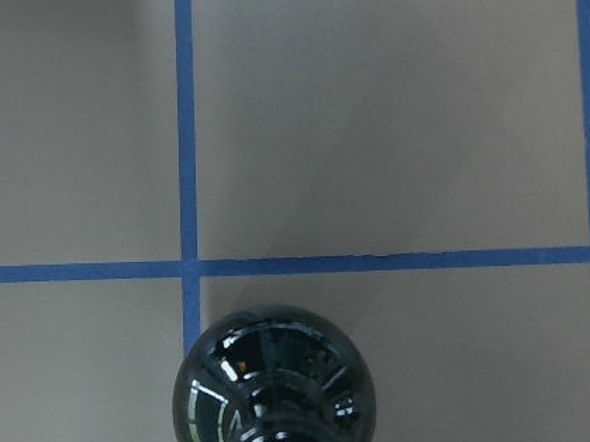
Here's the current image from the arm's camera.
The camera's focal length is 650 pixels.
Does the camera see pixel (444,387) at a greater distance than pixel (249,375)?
yes
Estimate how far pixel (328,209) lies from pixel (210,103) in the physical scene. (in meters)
0.094 metres
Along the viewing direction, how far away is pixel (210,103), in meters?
0.390 metres
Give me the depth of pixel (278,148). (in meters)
0.390 metres
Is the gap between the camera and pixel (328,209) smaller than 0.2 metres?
no
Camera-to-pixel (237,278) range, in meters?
0.380 metres
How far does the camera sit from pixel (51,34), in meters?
0.387 metres
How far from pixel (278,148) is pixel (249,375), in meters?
0.204 metres
